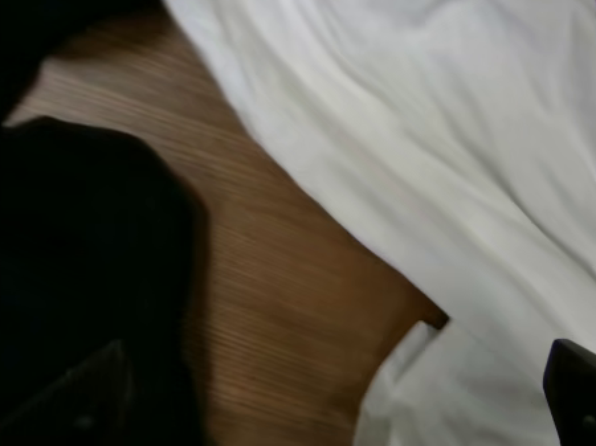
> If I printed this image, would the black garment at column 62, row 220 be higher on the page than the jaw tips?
yes
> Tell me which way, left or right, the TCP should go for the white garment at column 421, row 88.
right
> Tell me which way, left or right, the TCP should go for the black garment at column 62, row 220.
left
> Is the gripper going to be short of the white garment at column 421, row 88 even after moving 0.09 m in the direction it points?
yes
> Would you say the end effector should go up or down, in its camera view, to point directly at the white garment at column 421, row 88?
up
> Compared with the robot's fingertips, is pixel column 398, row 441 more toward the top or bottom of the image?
bottom
